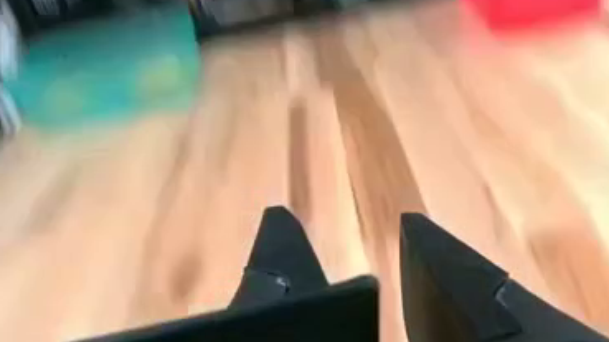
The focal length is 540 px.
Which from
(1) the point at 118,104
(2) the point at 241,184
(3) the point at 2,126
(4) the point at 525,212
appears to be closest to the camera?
(4) the point at 525,212

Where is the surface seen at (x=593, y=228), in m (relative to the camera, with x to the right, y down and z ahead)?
(0.161, 0.032, 0.285)

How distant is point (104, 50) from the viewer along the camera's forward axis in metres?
0.677

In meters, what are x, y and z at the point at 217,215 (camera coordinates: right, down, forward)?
(-0.060, 0.031, 0.385)

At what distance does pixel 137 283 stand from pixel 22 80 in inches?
14.08

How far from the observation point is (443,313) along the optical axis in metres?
0.080

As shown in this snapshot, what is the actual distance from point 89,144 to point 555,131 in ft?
1.392

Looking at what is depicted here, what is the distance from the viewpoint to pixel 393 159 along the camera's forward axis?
39.0 cm

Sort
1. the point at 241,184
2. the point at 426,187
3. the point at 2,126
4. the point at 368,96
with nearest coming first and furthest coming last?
the point at 426,187
the point at 241,184
the point at 368,96
the point at 2,126

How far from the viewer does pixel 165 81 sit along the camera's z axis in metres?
0.576

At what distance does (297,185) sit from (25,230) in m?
0.215

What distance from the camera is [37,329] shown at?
33.5 cm

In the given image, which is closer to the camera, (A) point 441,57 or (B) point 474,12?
(A) point 441,57

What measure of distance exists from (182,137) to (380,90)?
18.8 centimetres

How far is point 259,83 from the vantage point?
57.1 cm

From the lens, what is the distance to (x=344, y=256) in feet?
1.040

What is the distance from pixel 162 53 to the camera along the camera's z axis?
0.565 metres

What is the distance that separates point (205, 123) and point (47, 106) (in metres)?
0.192

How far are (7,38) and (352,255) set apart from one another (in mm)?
565

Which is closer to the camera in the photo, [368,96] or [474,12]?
[368,96]

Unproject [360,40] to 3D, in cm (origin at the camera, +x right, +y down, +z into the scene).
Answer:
(6.7, -15.2, 61.3)

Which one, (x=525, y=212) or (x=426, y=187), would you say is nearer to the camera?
(x=525, y=212)

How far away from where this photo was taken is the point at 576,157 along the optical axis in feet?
1.107
